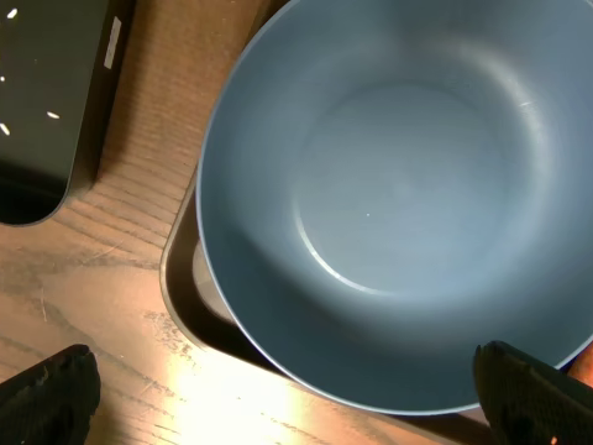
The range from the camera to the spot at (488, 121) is 8 inches.
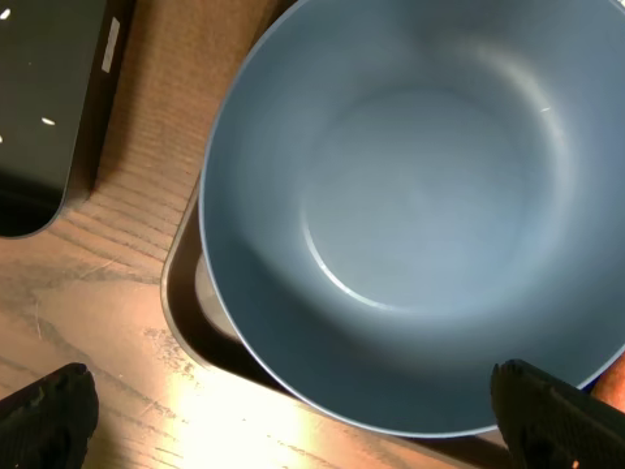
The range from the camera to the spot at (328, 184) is 8 inches.
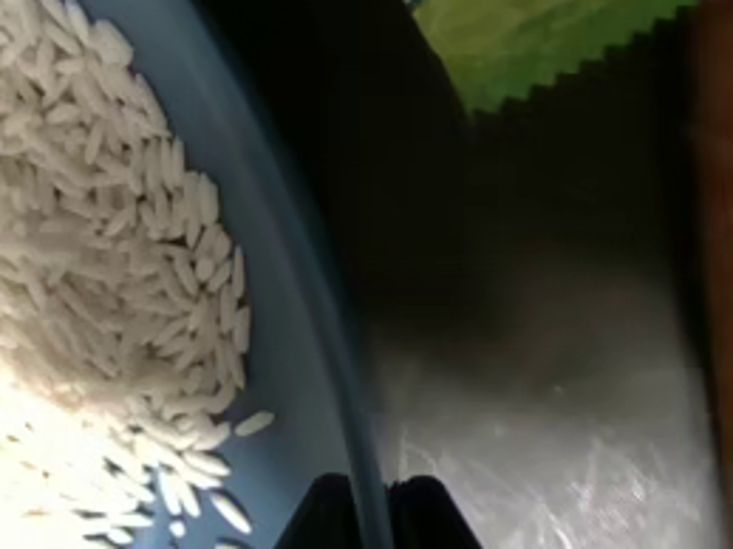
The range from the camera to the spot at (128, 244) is 5 inches.
